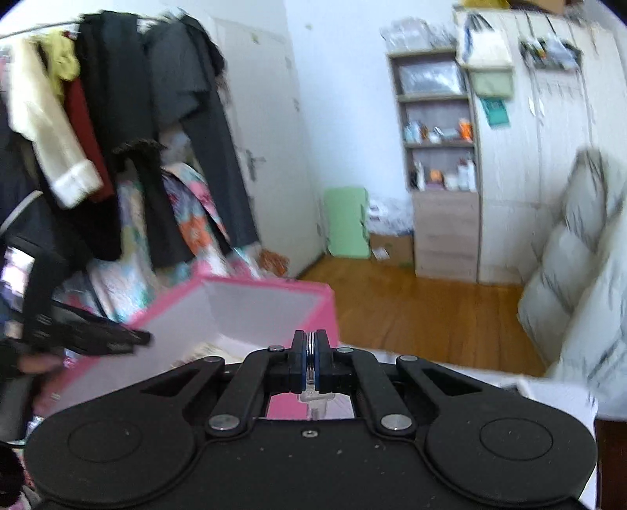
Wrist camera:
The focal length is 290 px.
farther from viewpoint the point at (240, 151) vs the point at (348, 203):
The point at (348, 203)
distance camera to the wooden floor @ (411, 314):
1.6 m
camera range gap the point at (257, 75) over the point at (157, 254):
0.7 m
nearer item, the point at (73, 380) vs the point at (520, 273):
The point at (73, 380)
